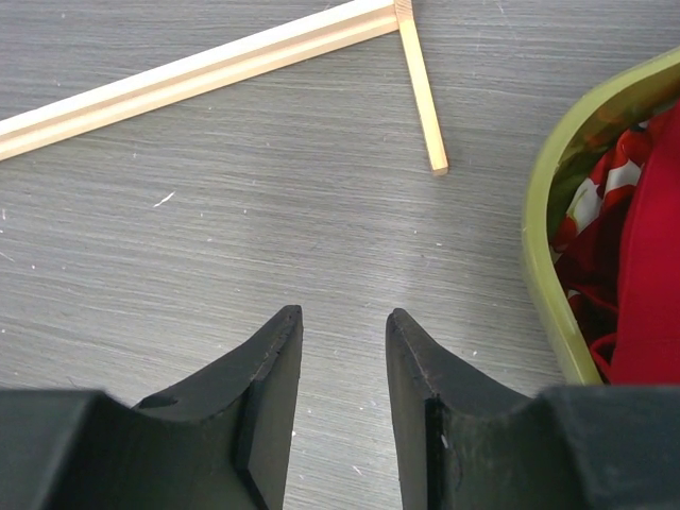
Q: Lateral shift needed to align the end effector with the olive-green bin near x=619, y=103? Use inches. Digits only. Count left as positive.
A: -5.1
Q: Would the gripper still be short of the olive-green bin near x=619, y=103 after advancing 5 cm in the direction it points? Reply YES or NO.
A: YES
